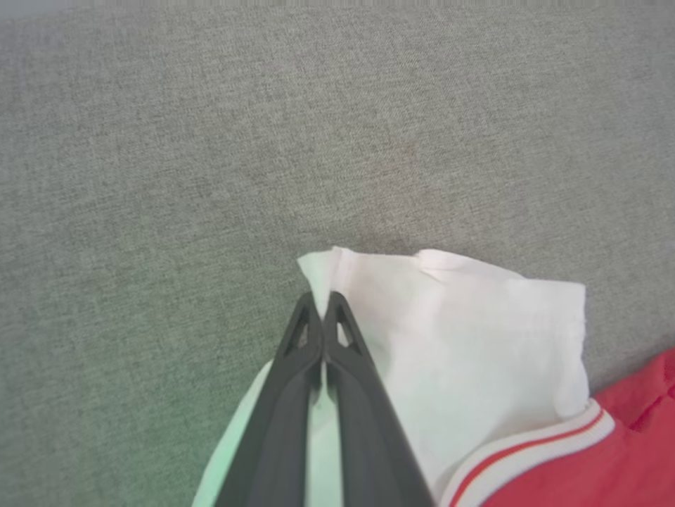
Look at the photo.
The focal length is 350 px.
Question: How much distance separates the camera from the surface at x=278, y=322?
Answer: 13 centimeters

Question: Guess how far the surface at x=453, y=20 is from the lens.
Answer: 17 centimeters

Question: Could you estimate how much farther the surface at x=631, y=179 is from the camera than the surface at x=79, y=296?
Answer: 5 centimeters

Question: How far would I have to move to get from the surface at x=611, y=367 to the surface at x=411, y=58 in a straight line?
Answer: 17 centimeters

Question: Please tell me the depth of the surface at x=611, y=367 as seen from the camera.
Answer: 16 centimeters

